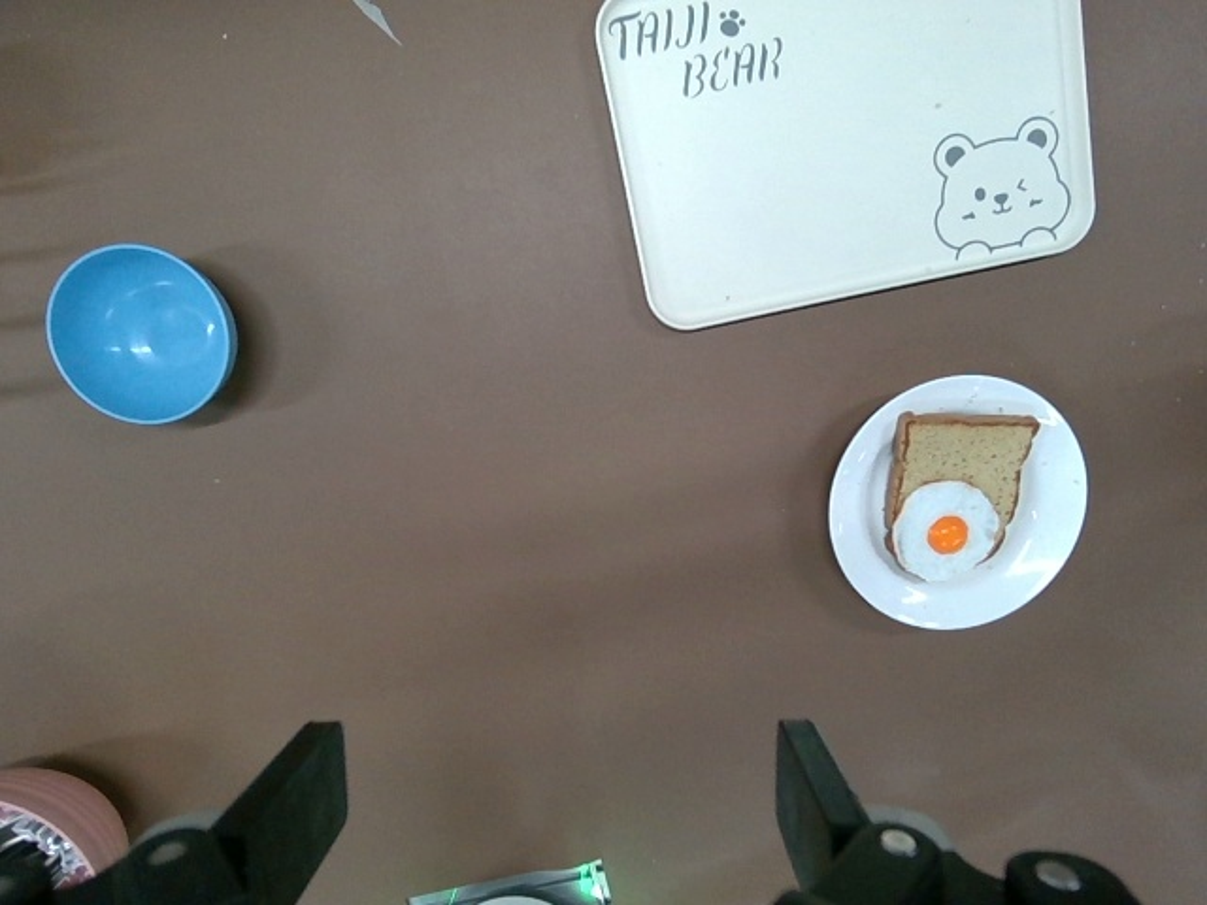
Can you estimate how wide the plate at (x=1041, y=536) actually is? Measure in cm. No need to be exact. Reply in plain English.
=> The width across the plate at (x=1041, y=536) works out to 22 cm.
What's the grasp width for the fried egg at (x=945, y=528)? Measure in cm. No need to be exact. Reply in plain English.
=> To grasp the fried egg at (x=945, y=528), the gripper must open about 9 cm.
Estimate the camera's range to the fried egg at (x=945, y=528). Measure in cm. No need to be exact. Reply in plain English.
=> The distance from the camera to the fried egg at (x=945, y=528) is 62 cm.
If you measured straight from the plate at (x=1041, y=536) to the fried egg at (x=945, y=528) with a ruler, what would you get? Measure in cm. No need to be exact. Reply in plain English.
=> The direct distance between the plate at (x=1041, y=536) and the fried egg at (x=945, y=528) works out to 9 cm.
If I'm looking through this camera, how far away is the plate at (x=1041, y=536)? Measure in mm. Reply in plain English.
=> The range from the camera to the plate at (x=1041, y=536) is 625 mm.
